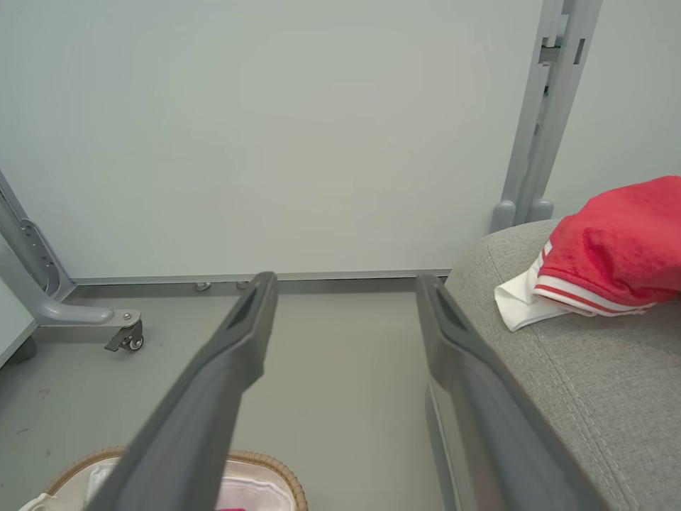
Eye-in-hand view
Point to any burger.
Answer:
can't see any burger
What depth does the camera see the point at (13, 431) at?
Answer:
~56.5 centimetres
Guess how far the point at (529, 345) is from the lens.
Answer:
~27.5 centimetres
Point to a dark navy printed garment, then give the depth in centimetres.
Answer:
not in frame
Do you have the garment in sight? Answer yes or no.
Answer:
yes
